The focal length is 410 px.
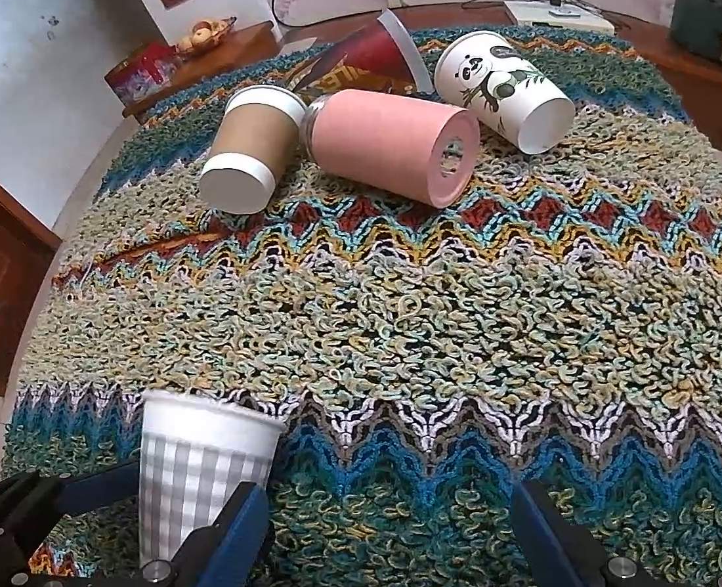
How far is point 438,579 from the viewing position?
0.465 ft

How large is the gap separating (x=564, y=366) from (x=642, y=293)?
68mm

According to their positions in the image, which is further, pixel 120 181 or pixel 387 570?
pixel 120 181

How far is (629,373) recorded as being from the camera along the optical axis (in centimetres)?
16.8

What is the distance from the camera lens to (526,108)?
220mm

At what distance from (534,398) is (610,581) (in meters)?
0.124

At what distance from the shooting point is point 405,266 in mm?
234

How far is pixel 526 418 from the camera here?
0.171m

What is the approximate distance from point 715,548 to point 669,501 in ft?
0.129

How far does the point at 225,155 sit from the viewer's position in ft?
0.808

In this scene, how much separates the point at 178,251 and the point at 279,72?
0.927 ft

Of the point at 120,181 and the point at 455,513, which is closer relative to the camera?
the point at 455,513

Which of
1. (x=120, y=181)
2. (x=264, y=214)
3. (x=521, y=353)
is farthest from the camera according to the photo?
(x=120, y=181)

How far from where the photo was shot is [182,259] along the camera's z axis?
0.297m

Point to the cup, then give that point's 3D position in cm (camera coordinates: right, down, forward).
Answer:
(201, 475), at (-6.8, 7.2, 14.6)

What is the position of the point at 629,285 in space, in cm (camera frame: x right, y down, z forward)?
(14.7, -1.1, 19.0)

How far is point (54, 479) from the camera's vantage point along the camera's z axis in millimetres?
142

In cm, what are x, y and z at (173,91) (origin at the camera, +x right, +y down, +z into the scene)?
(-62.2, -70.7, 113.7)
